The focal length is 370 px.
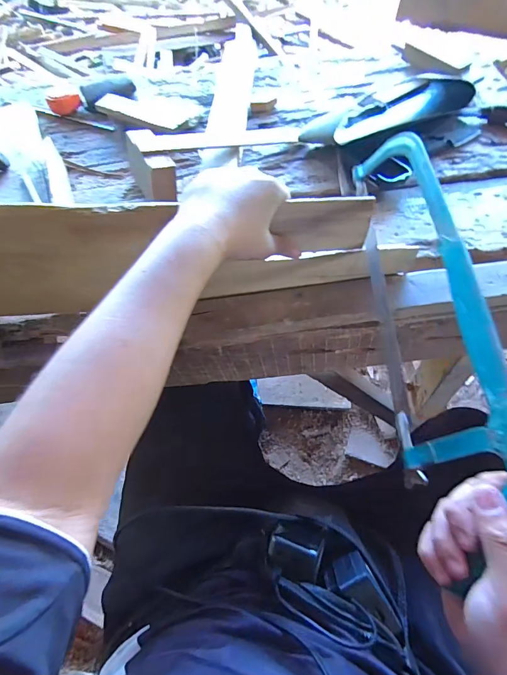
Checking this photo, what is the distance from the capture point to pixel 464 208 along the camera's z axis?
0.519m

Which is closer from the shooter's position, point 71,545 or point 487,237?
point 71,545

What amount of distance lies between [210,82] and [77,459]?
2.543ft

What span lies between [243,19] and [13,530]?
6.463ft

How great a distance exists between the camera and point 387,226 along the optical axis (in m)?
0.516

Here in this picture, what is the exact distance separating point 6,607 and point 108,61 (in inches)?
77.65

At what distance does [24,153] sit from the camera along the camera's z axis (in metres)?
0.616

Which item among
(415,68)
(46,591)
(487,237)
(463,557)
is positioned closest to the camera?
(46,591)

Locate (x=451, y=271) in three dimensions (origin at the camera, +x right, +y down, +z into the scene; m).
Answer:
(0.170, -0.056, 0.316)

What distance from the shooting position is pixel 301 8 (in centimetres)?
178.9

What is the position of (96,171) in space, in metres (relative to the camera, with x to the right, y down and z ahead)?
(-0.270, -0.285, 0.634)

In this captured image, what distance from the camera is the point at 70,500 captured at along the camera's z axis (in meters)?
0.215

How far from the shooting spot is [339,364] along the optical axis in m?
0.540

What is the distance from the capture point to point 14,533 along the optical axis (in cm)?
18.9

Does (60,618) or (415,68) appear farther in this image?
(415,68)

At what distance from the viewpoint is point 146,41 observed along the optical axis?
155.3 centimetres

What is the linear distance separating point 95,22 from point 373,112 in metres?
2.027

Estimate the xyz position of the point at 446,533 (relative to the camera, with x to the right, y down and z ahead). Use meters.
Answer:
(0.136, 0.138, 0.259)

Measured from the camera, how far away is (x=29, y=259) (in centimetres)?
39.5

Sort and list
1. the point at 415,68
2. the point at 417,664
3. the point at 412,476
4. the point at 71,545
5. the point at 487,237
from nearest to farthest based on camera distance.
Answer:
the point at 71,545, the point at 412,476, the point at 417,664, the point at 487,237, the point at 415,68

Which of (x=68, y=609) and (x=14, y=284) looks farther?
(x=14, y=284)

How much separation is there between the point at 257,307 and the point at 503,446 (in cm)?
28.7

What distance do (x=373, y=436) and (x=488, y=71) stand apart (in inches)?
33.68
